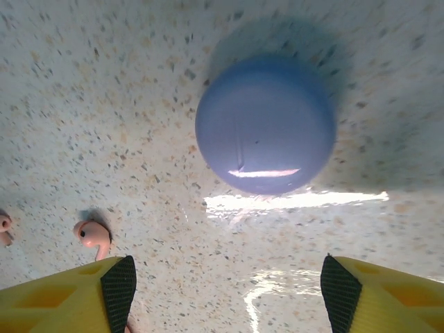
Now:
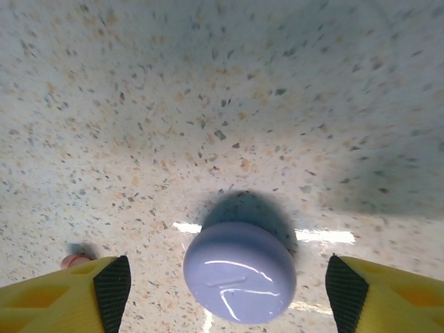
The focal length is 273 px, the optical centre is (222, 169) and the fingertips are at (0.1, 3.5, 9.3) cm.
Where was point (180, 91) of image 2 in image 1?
[145, 35]
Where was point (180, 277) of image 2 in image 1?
[180, 230]
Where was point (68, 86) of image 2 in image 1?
[49, 52]
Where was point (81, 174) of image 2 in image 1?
[76, 139]
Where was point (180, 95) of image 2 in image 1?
[146, 40]
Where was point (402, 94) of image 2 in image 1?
out of view
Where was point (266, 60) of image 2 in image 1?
out of view
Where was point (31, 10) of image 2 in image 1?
out of view
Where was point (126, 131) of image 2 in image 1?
[106, 88]
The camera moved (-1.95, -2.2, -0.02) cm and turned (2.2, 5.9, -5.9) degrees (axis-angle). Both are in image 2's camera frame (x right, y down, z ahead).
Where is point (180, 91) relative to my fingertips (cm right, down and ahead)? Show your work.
Match in image 1: (145, 35)
Lens distortion: small
Corrected for the turn = (145, 35) rotated by (-2.2, -5.9, 5.9) degrees = (130, 35)
Disparity in y = 35 - 91 = -56 px
Pixels from centre = 35 - 169 = -134 px
Depth = (focal length * move down - pixels from centre * move ahead) / disparity = (273 * (-2.2) - (-134) * (-0.02)) / (-56) = (-600.6 - 2.68) / (-56) = -603.28 / (-56) = 10.8 cm
Right of the camera = (x - centre x) * depth / focal length = (180 - 222) * 10.8 / 273 = -1.7 cm
Down from the camera = (y - centre y) * depth / focal length = (91 - 169) * 10.8 / 273 = -3.1 cm
From the fingertips = (right, down, depth) - fingertips = (-1.7, -3.1, 10.8) - (0.1, 3.5, 9.3) = (-1.8, -6.6, 1.5) cm
Between the fingers? no
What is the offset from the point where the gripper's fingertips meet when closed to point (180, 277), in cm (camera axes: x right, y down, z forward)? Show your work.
Match in image 1: (180, 230)
Lens distortion: small
Corrected for the turn = (180, 230) rotated by (-2.2, -5.9, 5.9) degrees = (143, 236)
Disparity in y = 236 - 277 = -41 px
Pixels from centre = 236 - 169 = 67 px
Depth = (focal length * move down - pixels from centre * move ahead) / disparity = (273 * (-2.2) - 67 * (-0.02)) / (-41) = (-600.6 - (-1.34)) / (-41) = -599.26 / (-41) = 14.6 cm
Right of the camera = (x - centre x) * depth / focal length = (180 - 222) * 14.6 / 273 = -2.2 cm
Down from the camera = (y - centre y) * depth / focal length = (277 - 169) * 14.6 / 273 = 5.8 cm
From the fingertips = (right, down, depth) - fingertips = (-2.2, 5.8, 14.6) - (0.1, 3.5, 9.3) = (-2.3, 2.3, 5.3) cm
Between the fingers? no
